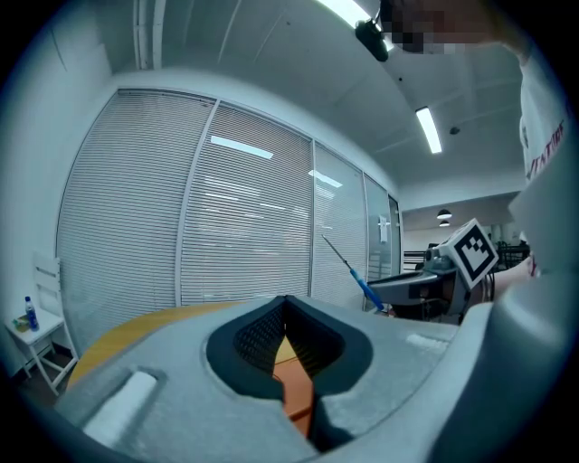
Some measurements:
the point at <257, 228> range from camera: 104.3 centimetres
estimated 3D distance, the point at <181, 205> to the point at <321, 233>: 124.4 centimetres
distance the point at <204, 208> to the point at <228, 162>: 41.4 centimetres
